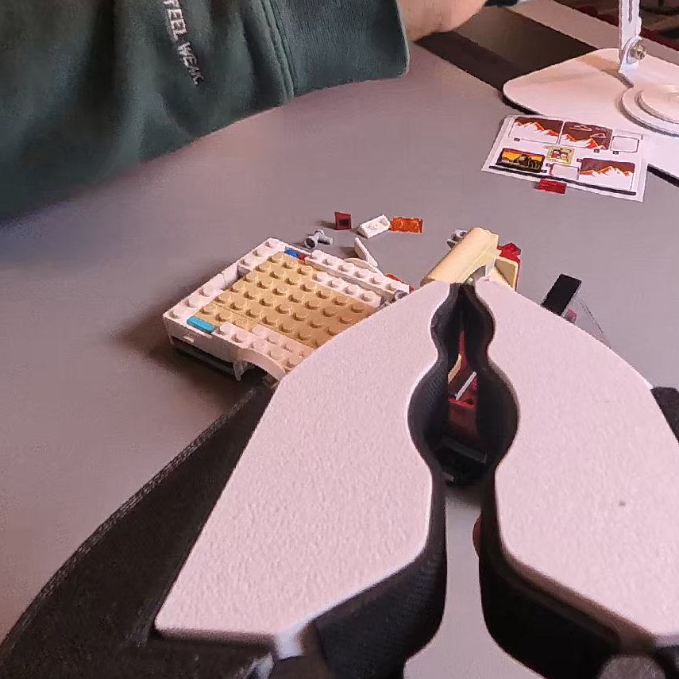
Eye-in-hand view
Input: Going by depth from the camera, is the spot at <170, 48> the nearer one relative to the spot at <538, 500>?
A) Yes
B) No
Output: B
Input: Going by depth from the camera, is the spot at <48, 202> the nearer one relative to the spot at <500, 390>?
A) No
B) Yes
Output: A
Input: Find the real distance, not the image one, between the spot at <500, 390> and the spot at <170, 48>.
A) 0.243 m
B) 0.138 m
Output: A
